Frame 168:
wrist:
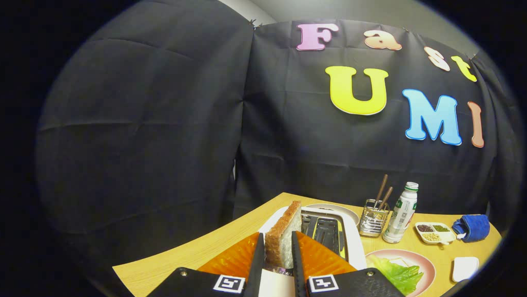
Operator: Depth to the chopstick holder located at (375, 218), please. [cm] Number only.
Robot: 36
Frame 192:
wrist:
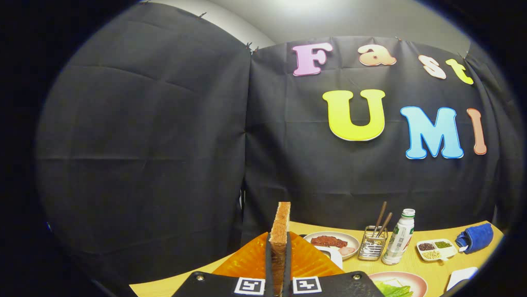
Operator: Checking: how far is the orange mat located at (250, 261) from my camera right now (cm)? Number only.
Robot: 8
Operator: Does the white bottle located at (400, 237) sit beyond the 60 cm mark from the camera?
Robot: No
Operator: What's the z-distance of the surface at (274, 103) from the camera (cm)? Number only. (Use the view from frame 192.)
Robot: 95
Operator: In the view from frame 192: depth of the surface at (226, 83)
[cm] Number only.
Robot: 87
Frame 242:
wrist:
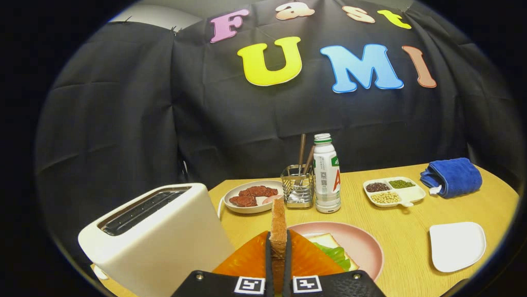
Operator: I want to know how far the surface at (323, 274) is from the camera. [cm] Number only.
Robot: 6
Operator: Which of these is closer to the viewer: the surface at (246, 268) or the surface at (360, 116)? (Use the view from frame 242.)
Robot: surface at (246, 268)
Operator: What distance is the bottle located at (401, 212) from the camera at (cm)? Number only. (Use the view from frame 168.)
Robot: 28
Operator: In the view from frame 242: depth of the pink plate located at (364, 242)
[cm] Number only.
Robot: 19
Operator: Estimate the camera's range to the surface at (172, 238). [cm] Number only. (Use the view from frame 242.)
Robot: 13
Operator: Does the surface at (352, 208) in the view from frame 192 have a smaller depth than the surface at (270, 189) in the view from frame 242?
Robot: No
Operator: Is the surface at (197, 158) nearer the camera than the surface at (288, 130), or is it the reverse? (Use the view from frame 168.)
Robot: surface at (197, 158)
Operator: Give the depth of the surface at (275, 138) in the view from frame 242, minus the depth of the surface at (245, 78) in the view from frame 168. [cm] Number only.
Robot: -15
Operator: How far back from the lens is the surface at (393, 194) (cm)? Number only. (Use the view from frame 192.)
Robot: 56
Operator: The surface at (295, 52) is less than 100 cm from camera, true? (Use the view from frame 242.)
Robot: Yes
